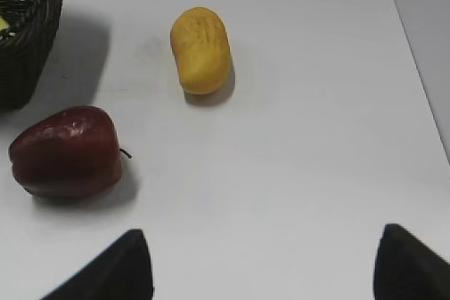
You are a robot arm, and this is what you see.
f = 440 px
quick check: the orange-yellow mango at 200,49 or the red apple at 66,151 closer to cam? red apple
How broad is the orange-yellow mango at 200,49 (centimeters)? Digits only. 6.4
